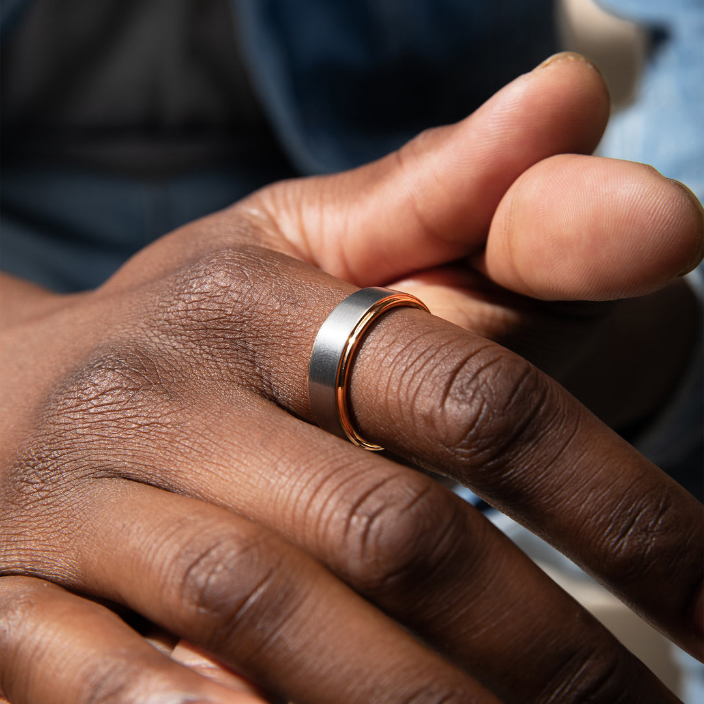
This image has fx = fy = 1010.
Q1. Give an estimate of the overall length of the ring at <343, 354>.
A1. 21 mm

